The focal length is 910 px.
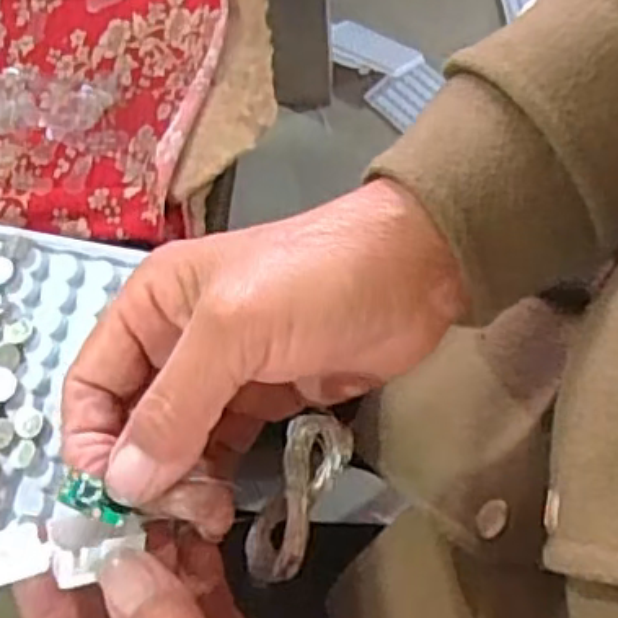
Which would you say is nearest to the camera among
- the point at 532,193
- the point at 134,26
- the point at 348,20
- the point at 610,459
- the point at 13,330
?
the point at 610,459

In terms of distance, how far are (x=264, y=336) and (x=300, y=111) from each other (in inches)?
37.68

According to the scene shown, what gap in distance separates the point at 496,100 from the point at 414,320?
72 millimetres

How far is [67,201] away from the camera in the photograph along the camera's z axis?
1.274 feet

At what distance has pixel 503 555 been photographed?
36.5cm

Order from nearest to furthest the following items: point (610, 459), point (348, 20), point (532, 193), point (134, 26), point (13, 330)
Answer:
point (610, 459)
point (532, 193)
point (13, 330)
point (134, 26)
point (348, 20)

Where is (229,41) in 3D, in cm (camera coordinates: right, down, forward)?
(-3.7, -12.3, 40.6)

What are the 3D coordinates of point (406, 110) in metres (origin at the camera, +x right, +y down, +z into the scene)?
(0.127, -0.259, 1.160)

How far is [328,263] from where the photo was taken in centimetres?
25.7

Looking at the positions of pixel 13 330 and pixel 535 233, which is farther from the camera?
pixel 13 330

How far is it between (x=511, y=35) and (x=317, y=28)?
2.657 ft

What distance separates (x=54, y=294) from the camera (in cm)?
37.4

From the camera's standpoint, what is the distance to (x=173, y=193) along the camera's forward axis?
1.258ft

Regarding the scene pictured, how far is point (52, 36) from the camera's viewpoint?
411 mm

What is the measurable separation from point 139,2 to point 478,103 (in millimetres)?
206

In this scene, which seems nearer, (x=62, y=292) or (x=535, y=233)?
(x=535, y=233)

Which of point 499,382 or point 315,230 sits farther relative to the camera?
point 499,382

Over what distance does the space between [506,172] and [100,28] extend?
0.23m

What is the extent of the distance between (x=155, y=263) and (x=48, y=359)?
11.1 centimetres

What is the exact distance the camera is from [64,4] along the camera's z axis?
0.41 metres

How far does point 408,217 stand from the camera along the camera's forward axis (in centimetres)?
26.4

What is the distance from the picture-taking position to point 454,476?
15.68 inches

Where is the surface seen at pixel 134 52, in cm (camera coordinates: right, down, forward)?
(-8.0, -11.8, 40.6)
